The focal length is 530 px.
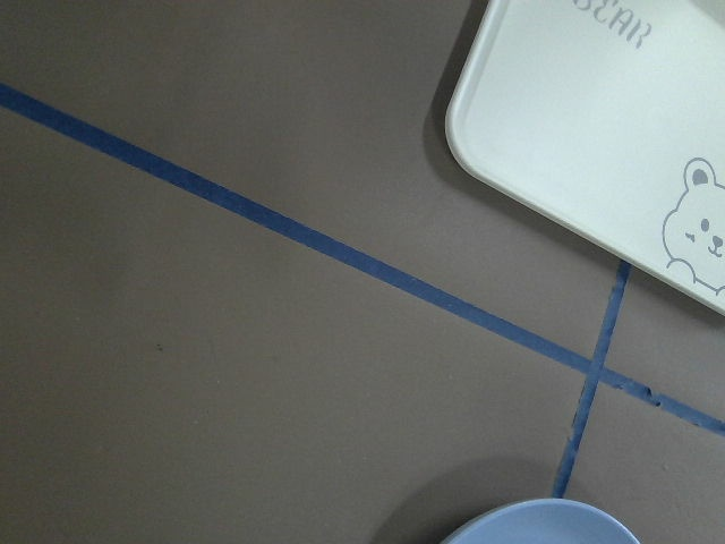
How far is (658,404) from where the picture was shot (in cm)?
36.1

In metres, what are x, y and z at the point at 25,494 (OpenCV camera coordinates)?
(-0.156, 0.102, 0.242)

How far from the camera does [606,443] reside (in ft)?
1.133

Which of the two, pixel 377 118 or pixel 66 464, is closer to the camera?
pixel 66 464

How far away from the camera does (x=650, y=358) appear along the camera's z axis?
360 mm

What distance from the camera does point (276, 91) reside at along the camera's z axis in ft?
0.950

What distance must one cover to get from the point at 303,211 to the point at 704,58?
328mm

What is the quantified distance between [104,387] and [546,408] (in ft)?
0.837

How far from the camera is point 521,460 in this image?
32.4 cm

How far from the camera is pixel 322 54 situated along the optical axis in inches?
11.77

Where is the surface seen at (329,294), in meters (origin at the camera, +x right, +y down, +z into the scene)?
(-0.018, 0.011, 0.291)

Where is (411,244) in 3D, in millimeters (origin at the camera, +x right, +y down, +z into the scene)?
(29, -18, 309)

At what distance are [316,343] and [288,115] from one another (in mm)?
127

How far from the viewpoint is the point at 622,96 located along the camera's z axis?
36.2 centimetres

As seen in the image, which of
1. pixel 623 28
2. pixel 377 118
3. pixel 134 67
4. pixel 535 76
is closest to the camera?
pixel 134 67

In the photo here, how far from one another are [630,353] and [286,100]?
27.6cm

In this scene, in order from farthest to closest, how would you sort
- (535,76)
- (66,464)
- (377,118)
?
1. (535,76)
2. (377,118)
3. (66,464)

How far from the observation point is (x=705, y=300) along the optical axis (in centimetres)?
37.4

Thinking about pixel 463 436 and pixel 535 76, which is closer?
pixel 463 436

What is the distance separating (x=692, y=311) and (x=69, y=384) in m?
0.396

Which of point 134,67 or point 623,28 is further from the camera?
point 623,28

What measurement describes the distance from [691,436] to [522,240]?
0.191 m

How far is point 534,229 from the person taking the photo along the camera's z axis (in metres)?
0.336
